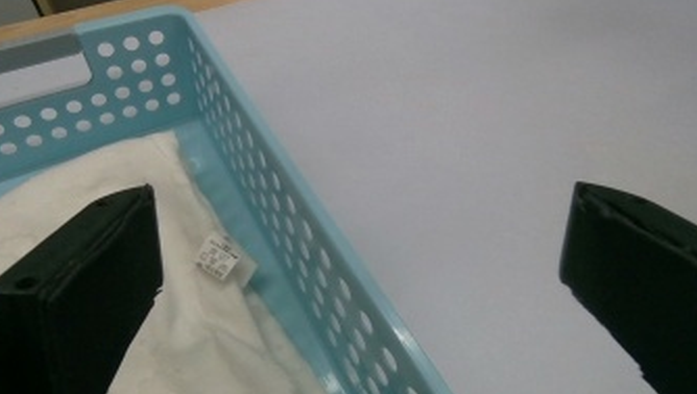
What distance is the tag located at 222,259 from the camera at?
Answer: Approximately 22 cm.
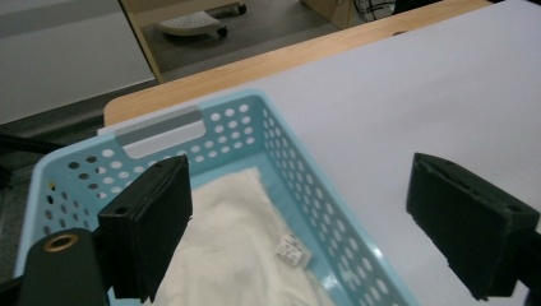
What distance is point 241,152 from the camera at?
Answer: Approximately 32 cm.
